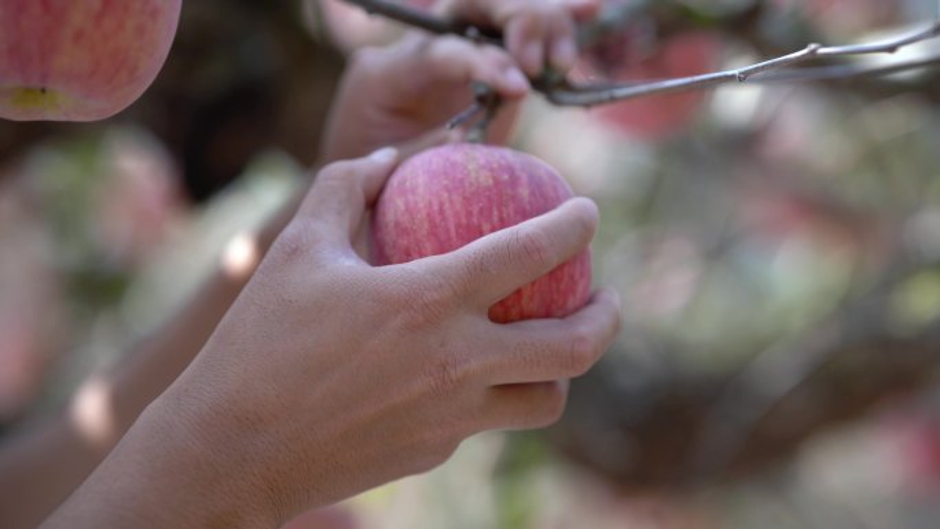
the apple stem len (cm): 2.2
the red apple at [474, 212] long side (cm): 7.7
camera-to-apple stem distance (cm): 60.1
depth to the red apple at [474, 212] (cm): 55.1
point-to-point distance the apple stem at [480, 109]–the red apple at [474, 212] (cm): 6.5
